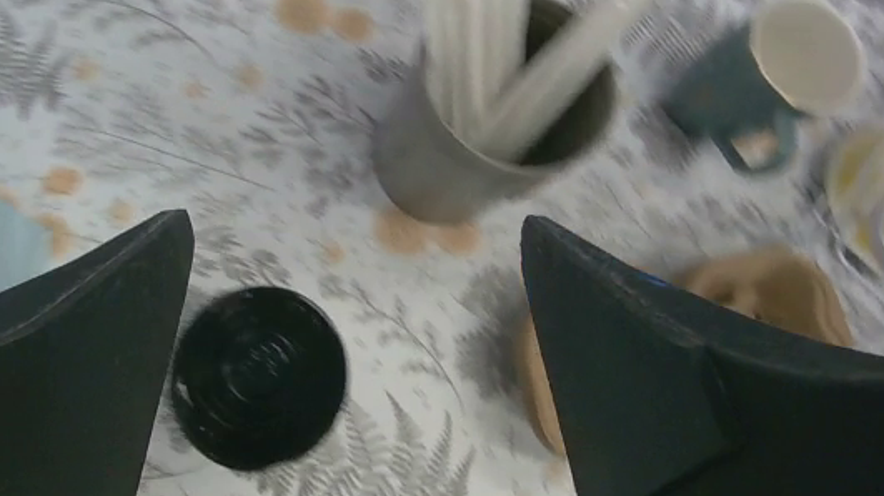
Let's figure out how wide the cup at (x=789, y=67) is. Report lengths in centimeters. Approx. 7.4 centimeters
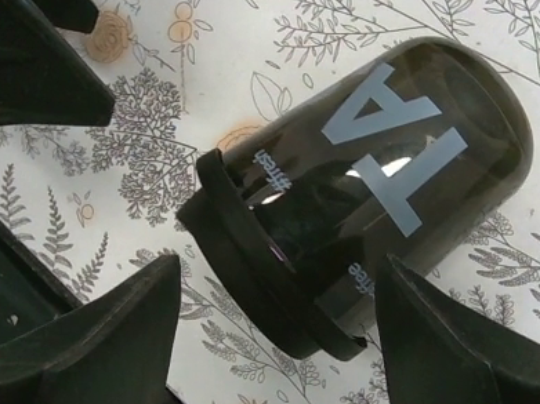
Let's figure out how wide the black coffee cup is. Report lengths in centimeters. Approx. 6.8 centimeters
